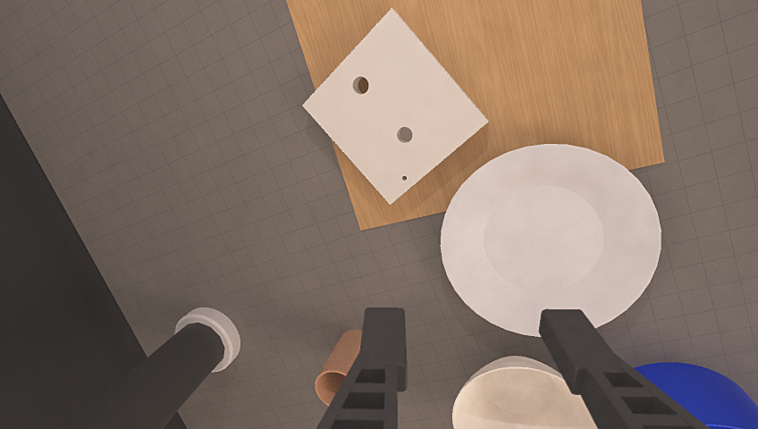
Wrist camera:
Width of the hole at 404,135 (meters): 0.016
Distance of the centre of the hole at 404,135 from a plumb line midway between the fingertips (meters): 0.077
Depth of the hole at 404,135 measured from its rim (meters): 0.015
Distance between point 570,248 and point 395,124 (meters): 0.217
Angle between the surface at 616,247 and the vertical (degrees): 68
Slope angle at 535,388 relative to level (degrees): 0
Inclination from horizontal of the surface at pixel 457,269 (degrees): 27
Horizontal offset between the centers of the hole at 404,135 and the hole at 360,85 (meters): 0.065
